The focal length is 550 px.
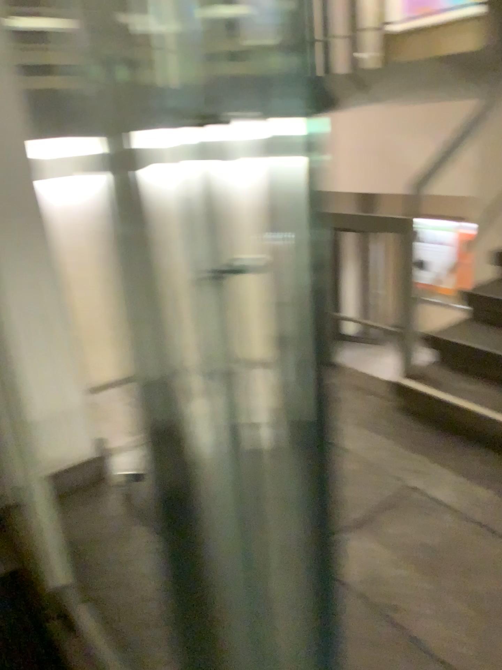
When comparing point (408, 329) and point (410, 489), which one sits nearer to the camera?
point (410, 489)

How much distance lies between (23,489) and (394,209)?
209cm

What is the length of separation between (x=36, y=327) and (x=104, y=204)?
60 centimetres

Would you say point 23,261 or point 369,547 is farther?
point 23,261

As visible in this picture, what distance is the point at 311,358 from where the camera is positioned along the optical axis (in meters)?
3.01

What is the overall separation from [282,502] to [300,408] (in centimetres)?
65

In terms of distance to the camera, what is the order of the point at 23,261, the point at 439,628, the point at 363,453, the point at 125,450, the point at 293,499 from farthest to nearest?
the point at 125,450, the point at 363,453, the point at 293,499, the point at 23,261, the point at 439,628

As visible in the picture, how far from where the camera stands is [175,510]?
89.4 inches

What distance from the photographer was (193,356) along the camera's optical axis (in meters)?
0.45

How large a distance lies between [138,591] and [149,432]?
1.01 meters

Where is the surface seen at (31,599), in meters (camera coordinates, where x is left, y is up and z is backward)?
(0.72, -0.90, -1.82)

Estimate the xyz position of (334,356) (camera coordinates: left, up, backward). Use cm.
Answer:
(-51, -17, -332)

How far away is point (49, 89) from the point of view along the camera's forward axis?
210 centimetres

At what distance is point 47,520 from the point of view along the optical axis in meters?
1.81

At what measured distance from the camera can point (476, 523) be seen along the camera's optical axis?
2.00 m

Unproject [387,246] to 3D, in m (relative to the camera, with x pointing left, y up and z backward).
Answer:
(-0.70, 0.42, -2.81)

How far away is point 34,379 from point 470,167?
7.09 feet

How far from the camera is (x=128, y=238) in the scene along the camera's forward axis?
8.05 feet

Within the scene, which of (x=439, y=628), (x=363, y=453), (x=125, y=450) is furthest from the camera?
(x=125, y=450)

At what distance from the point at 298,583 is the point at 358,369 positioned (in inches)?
60.5

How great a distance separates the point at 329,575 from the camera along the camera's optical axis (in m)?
1.86

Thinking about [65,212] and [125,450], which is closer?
[65,212]

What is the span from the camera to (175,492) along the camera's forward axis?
2.40 meters
